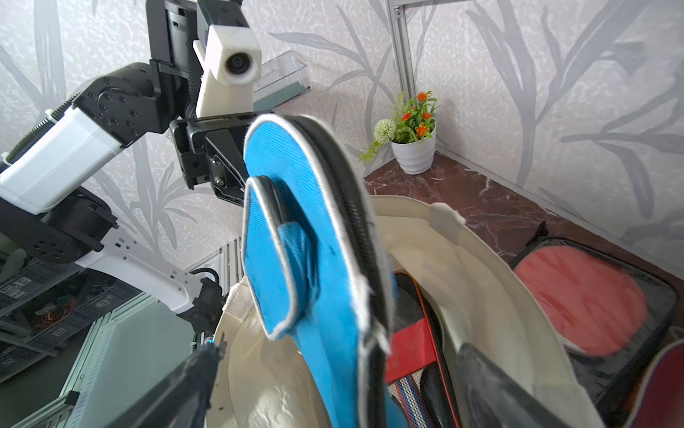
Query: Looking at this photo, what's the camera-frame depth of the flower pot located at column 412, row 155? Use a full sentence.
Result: Along the camera's viewing axis, the flower pot located at column 412, row 155 is 670 mm out.
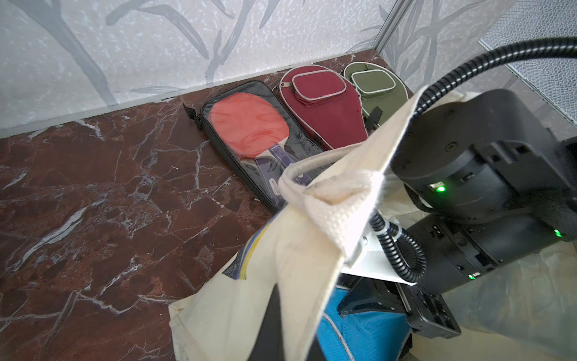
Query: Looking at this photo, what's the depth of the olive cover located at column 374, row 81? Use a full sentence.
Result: Along the camera's viewing axis, the olive cover located at column 374, row 81 is 585 mm out.
